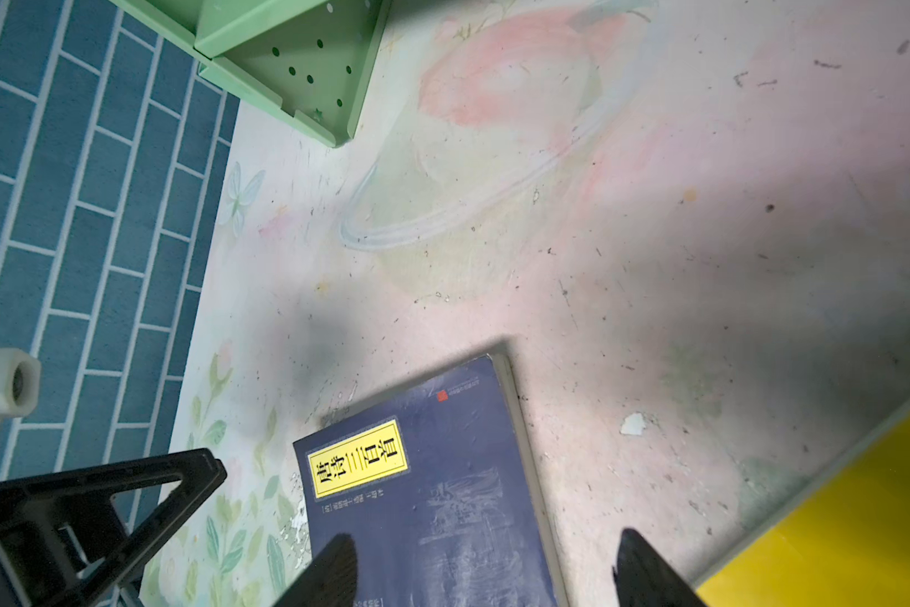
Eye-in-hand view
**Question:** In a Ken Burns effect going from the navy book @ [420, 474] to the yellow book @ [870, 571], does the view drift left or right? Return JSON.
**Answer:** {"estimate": "right"}

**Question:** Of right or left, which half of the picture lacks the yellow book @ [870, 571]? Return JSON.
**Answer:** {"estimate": "left"}

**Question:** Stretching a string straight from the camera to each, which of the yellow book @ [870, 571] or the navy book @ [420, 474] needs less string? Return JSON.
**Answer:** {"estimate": "the yellow book"}

